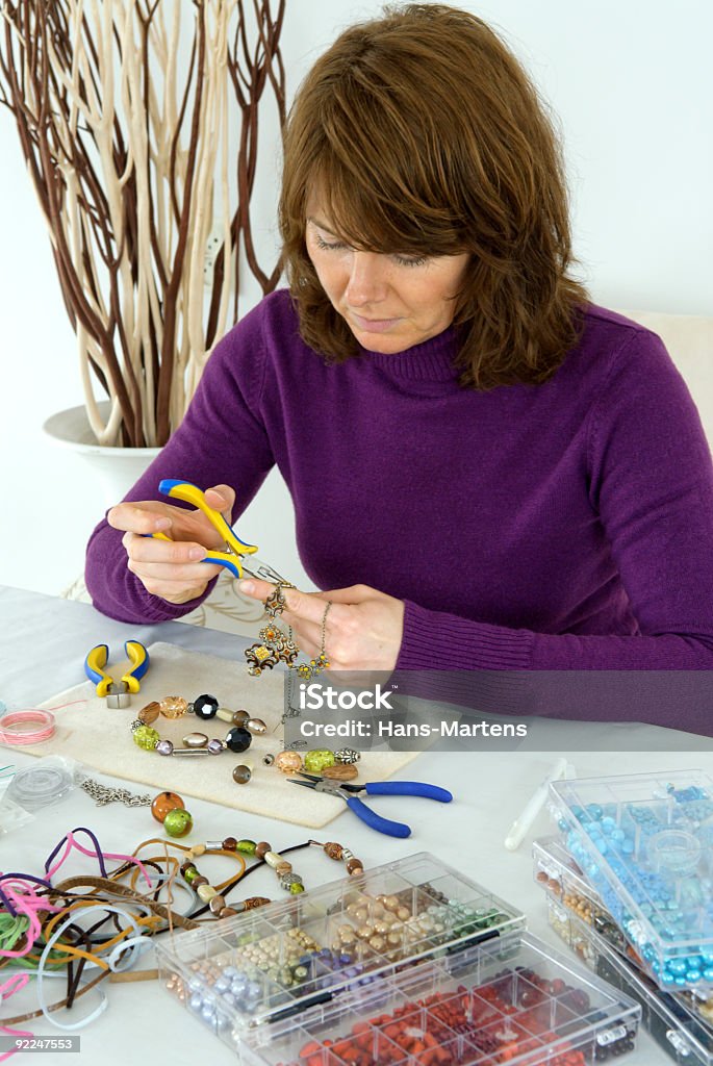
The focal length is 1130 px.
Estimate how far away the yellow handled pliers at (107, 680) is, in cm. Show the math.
Edges: (126, 641), (126, 705)
Physical size across the view ≈ 6.5 cm
Apparent size = 705 − 641 = 64 px
Distance from the camera = focal length × physical size / apparent size = 1130 × 6.5 / 64 = 114.8 cm
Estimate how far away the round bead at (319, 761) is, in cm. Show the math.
Edges: (303, 763), (335, 763)
Physical size across the view ≈ 2.8 cm
Apparent size = 335 − 303 = 32 px
Distance from the camera = focal length × physical size / apparent size = 1130 × 2.8 / 32 = 98.9 cm
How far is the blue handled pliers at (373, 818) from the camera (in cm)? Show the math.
Edges: (288, 780), (451, 794)
Physical size across the view ≈ 13.8 cm
Apparent size = √((451 − 288)² + (794 − 780)²) = 164 px
Distance from the camera = focal length × physical size / apparent size = 1130 × 13.8 / 164 = 95.1 cm
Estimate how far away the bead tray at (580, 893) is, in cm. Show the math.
Edges: (535, 841), (620, 952)
Physical size across the view ≈ 9.4 cm
Apparent size = √((620 − 535)² + (952 − 841)²) = 140 px
Distance from the camera = focal length × physical size / apparent size = 1130 × 9.4 / 140 = 75.9 cm
